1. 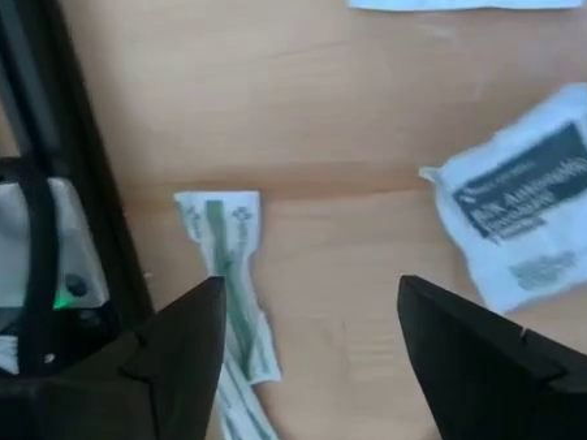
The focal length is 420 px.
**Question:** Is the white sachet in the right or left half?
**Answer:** right

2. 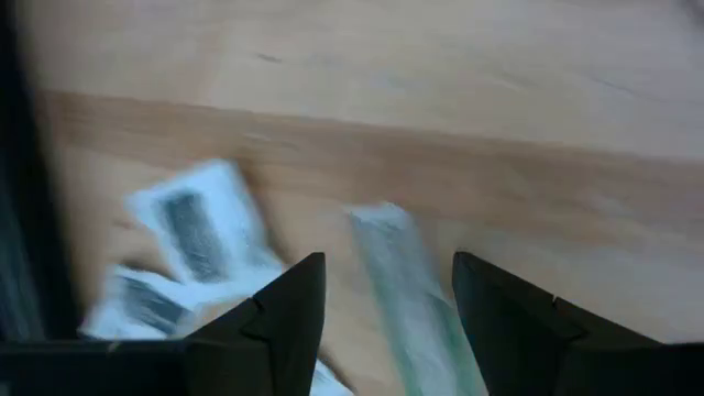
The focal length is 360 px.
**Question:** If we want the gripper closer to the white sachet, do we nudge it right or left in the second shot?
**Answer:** left

